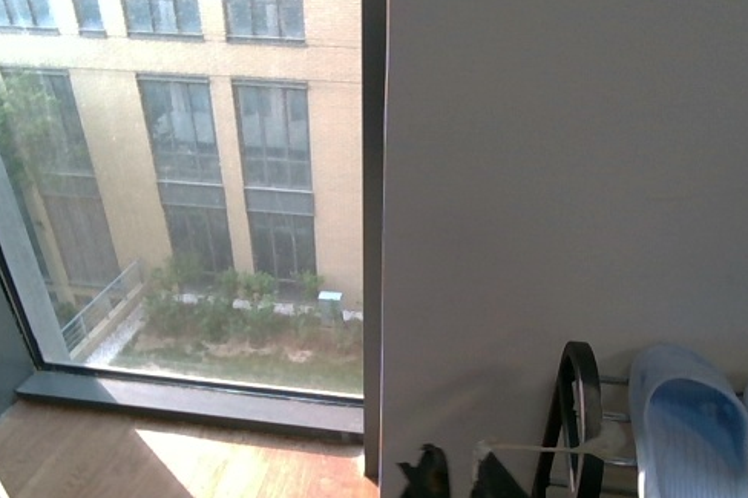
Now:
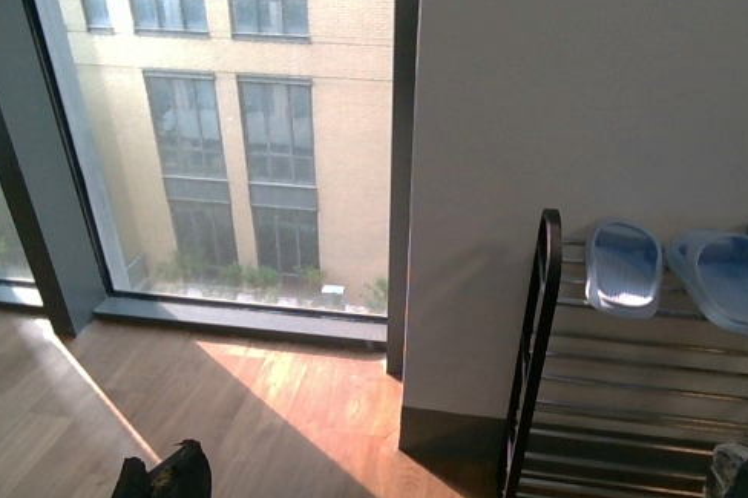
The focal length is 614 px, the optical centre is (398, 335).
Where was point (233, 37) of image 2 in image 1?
[228, 40]
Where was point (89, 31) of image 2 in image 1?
[81, 34]
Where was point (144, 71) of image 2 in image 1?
[138, 74]
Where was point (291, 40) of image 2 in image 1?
[287, 43]
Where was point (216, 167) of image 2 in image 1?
[212, 172]
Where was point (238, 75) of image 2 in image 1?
[233, 79]
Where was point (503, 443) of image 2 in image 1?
hidden
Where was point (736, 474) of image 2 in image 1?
on the gripper
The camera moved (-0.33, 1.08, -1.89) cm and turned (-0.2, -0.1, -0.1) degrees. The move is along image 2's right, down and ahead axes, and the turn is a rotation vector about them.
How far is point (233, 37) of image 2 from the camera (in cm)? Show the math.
Match in image 1: (228, 40)
Lens distortion: small
With the camera's turn undone = (228, 40) rotated by (0.2, 0.1, 0.1) degrees = (229, 37)
Shift in x = 229 − 233 = -4 px, too small to triangulate
Depth by eye ≈ 122.0 cm
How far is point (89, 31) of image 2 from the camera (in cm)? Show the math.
Match in image 1: (81, 34)
Lens distortion: small
With the camera's turn undone = (81, 34) rotated by (0.2, 0.1, 0.1) degrees = (82, 31)
Shift in x = 82 − 89 = -7 px, too small to triangulate
Depth by eye ≈ 127.2 cm
